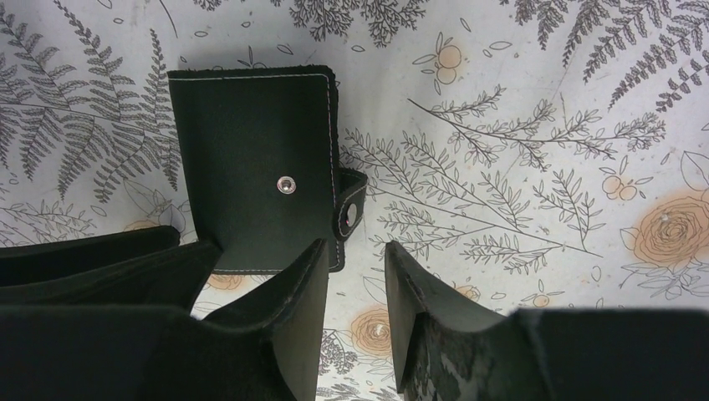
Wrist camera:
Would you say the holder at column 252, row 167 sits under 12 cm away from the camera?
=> No.
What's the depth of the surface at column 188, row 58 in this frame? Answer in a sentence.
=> It's about 16.5 cm away.
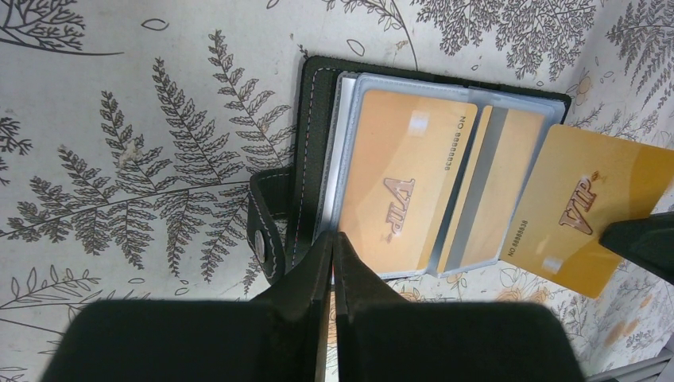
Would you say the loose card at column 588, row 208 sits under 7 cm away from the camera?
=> No.
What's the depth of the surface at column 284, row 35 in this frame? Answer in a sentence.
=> It's about 11.6 cm away.
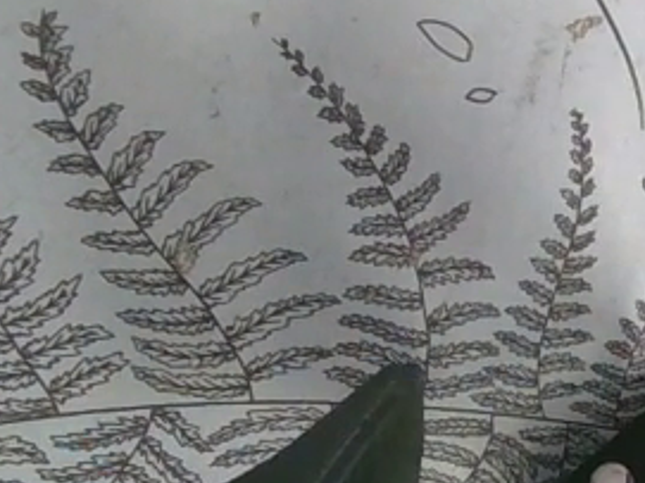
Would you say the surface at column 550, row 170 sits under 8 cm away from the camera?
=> No.
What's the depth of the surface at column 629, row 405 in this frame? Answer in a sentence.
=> It's about 16.0 cm away.
